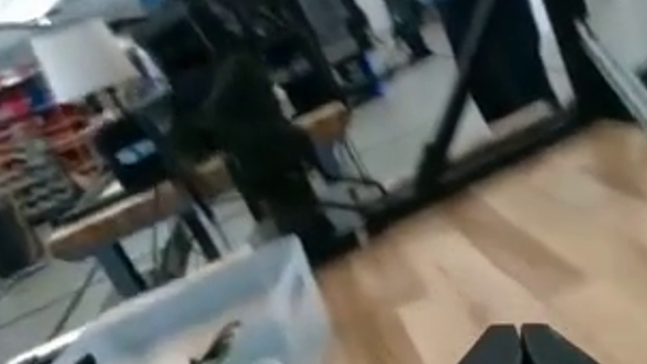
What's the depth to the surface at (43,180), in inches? Around 188.1 in.
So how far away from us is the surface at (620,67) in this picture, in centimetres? Around 71.3 cm.
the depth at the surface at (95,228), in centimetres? Around 168.1 cm.
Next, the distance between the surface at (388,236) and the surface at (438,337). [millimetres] Around 244 mm.
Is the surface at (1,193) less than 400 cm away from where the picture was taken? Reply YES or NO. NO.
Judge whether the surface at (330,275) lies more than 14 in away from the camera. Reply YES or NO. YES.
